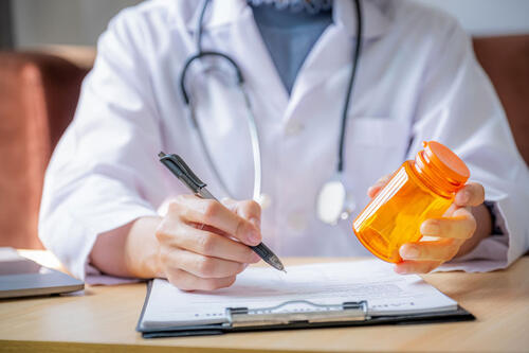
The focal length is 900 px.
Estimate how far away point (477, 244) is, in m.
0.799
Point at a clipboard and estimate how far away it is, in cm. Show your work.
Pixel: (298, 319)
Edges: (137, 325), (470, 313)
Size in the image = √((470 - 137)² + (325 - 313)²) = 333 px
Actual size ≈ 22.1 cm
Depth = focal length · actual size / size in the image = 900 · 22.1 / 333 = 59.7 cm
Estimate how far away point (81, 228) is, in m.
0.807
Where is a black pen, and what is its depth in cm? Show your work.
Pixel: (205, 193)
Edges: (161, 152), (286, 271)
Size in the image = √((286 - 161)² + (271 - 152)²) = 173 px
Actual size ≈ 13.0 cm
Depth = focal length · actual size / size in the image = 900 · 13.0 / 173 = 67.6 cm
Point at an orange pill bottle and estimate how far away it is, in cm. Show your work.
Pixel: (411, 200)
Edges: (366, 247), (455, 154)
Size in the image = √((455 - 366)² + (247 - 154)²) = 129 px
Actual size ≈ 9.2 cm
Depth = focal length · actual size / size in the image = 900 · 9.2 / 129 = 64.2 cm
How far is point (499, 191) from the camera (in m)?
0.844
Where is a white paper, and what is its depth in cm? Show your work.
Pixel: (296, 287)
Edges: (148, 302), (453, 300)
Size in the image = √((453 - 148)² + (302 - 300)²) = 305 px
Actual size ≈ 22.4 cm
Depth = focal length · actual size / size in the image = 900 · 22.4 / 305 = 66.1 cm
